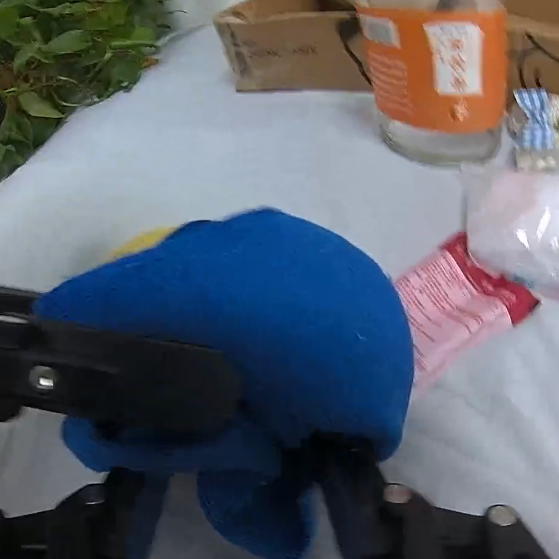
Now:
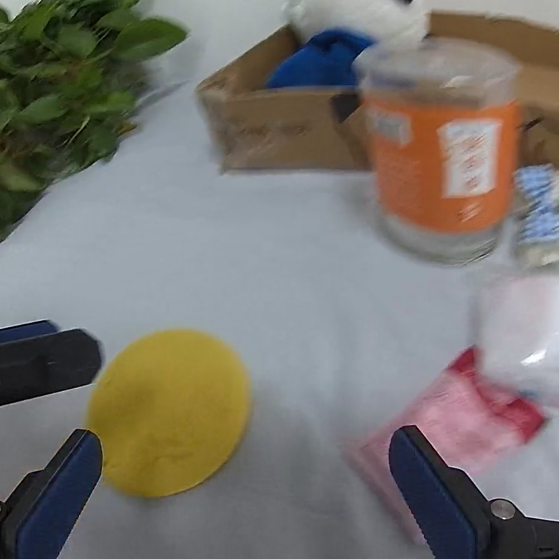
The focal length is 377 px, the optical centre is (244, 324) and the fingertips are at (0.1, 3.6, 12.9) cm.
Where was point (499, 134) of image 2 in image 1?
[483, 39]
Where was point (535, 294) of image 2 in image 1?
[523, 185]
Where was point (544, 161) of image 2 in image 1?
[541, 85]
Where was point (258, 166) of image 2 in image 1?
[271, 86]
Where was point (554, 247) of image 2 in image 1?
[548, 155]
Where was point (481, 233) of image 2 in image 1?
[474, 137]
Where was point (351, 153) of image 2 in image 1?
[361, 74]
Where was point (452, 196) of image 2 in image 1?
[441, 94]
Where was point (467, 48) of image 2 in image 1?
out of view
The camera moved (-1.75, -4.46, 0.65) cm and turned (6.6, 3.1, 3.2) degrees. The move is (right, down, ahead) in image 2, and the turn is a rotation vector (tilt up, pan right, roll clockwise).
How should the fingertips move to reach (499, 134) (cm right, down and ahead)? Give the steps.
Same point in image 1: (483, 39)
Lens distortion: too large to triangulate
Depth ≈ 13.8 cm
Right of the camera ≈ 12.7 cm
Down from the camera ≈ -9.5 cm
From the fingertips = (right, down, depth) − fingertips = (12.7, -9.5, 13.8) − (0.1, 3.6, 12.9) = (12.6, -13.1, 0.9) cm
Would closing now pinch that exact spot? no
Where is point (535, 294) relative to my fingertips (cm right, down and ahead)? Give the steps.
Same point in image 1: (523, 185)
Lens distortion: too large to triangulate
Depth ≈ 15.3 cm
Right of the camera ≈ 15.1 cm
Down from the camera ≈ -1.6 cm
From the fingertips = (right, down, depth) − fingertips = (15.1, -1.6, 15.3) − (0.1, 3.6, 12.9) = (15.0, -5.2, 2.4) cm
Would closing now pinch that exact spot? no
